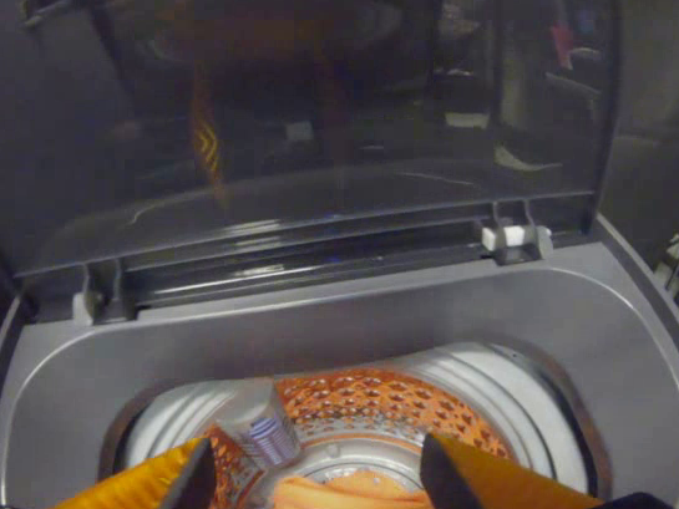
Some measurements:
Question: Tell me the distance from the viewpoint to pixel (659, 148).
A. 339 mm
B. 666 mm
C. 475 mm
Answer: C

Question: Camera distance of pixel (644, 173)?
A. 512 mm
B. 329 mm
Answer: A

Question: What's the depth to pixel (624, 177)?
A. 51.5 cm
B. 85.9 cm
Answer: A

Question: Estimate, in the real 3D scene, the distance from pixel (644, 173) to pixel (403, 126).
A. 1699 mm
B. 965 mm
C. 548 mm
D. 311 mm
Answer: C

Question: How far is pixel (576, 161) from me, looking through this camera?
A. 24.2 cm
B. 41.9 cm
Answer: A

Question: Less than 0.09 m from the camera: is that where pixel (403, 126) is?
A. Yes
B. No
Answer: B

